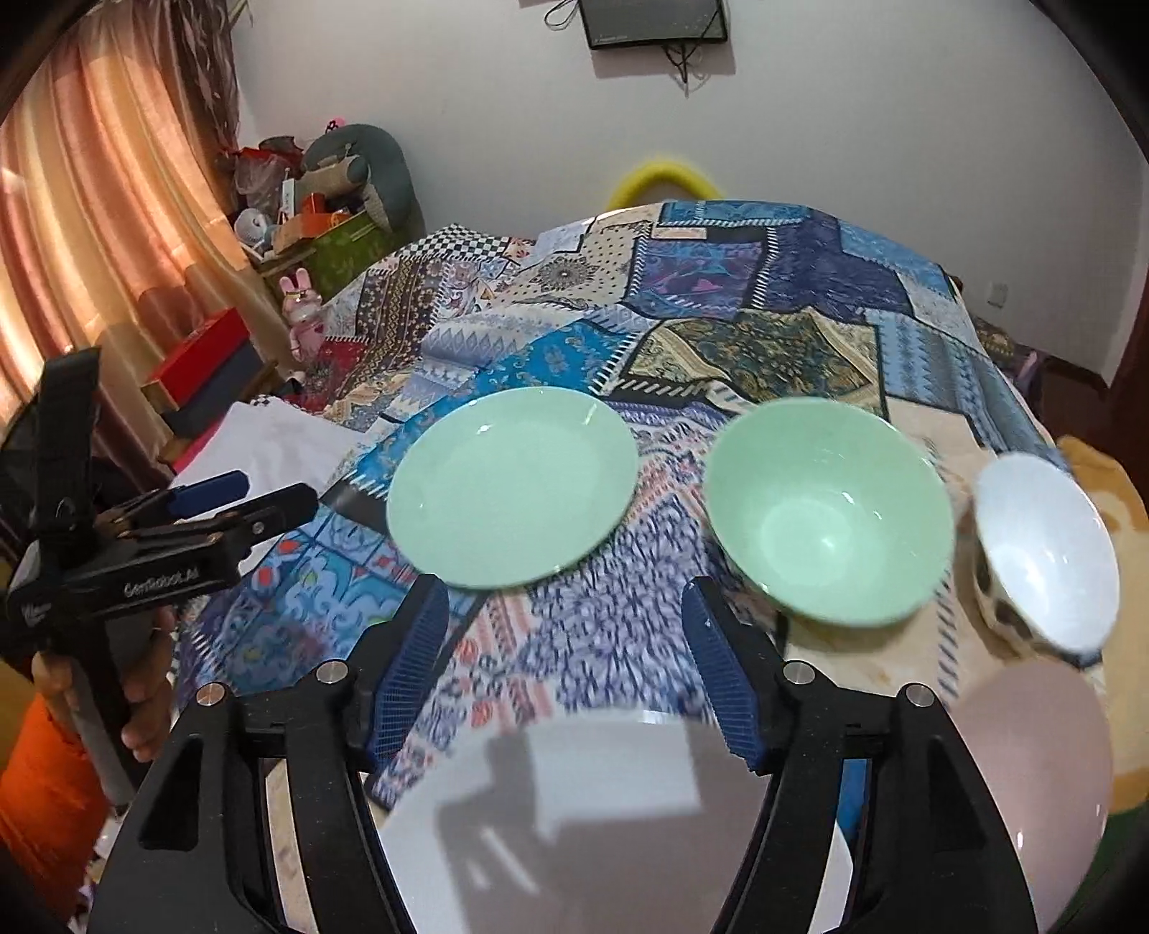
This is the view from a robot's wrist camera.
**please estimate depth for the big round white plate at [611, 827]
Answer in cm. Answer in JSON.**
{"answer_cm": 13.9}

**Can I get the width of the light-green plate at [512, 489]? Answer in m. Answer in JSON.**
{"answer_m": 0.182}

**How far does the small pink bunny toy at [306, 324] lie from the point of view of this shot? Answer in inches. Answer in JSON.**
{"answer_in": 32.3}

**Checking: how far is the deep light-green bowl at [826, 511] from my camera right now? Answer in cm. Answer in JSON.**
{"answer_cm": 23.4}

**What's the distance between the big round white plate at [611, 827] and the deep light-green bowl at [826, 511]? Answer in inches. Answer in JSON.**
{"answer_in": 8.2}

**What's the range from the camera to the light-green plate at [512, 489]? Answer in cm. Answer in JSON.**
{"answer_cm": 31.1}

